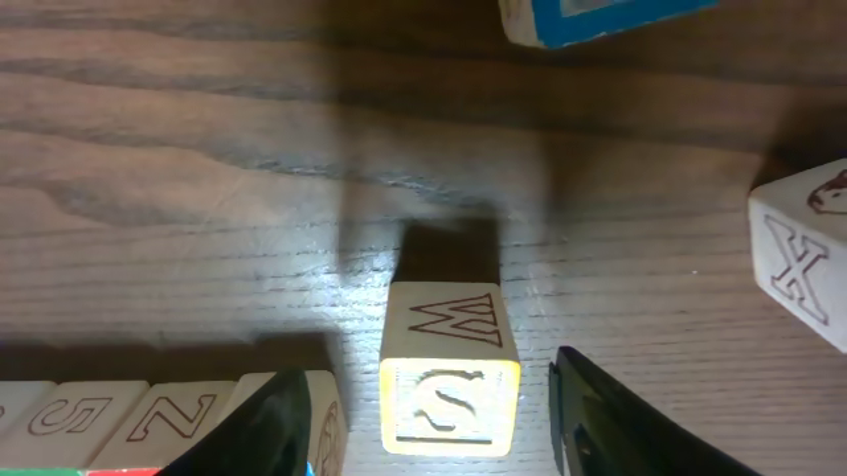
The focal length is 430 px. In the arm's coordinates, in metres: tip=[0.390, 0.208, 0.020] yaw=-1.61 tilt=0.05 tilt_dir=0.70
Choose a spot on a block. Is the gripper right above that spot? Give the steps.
Block: at (447, 356)
Going straight down, the gripper lands at: (418, 393)
Gap right in the picture ≈ 0.007 m
Gap up in the picture ≈ 0.011 m
Picture right, in the arm's axes = (cos(yaw), sin(yaw)) = (cos(-1.61), sin(-1.61)) = (-0.039, -0.999)
Picture up, in the arm's axes = (-sin(yaw), cos(yaw)) = (0.999, -0.039)
Move = gap right · picture right + gap up · picture up = 0.007 · (-0.039, -0.999) + 0.011 · (0.999, -0.039) = (0.011, -0.007) m
Goal = tip + move = (0.390, 0.208) + (0.011, -0.007) = (0.401, 0.201) m
Length of the move = √(0.011² + (-0.007)²) = 0.013 m
Lined up (within 0.02 m)? 0.013 < 0.02, so yes
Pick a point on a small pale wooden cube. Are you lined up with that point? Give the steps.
Small pale wooden cube: at (172, 418)
Going straight down, the gripper lands at: (418, 393)
Gap right in the picture ≈ -0.070 m
Gap up in the picture ≈ -0.026 m
Picture right, in the arm's axes = (cos(yaw), sin(yaw)) = (cos(-1.61), sin(-1.61)) = (-0.039, -0.999)
Picture up, in the arm's axes = (-sin(yaw), cos(yaw)) = (0.999, -0.039)
Move = gap right · picture right + gap up · picture up = -0.070 · (-0.039, -0.999) + (-0.026) · (0.999, -0.039) = (-0.023, 0.071) m
Goal = tip + move = (0.390, 0.208) + (-0.023, 0.071) = (0.367, 0.279) m
Length of the move = √((-0.023)² + 0.071²) = 0.075 m
Lined up (within 0.02 m)? 0.075 ≥ 0.02, so no
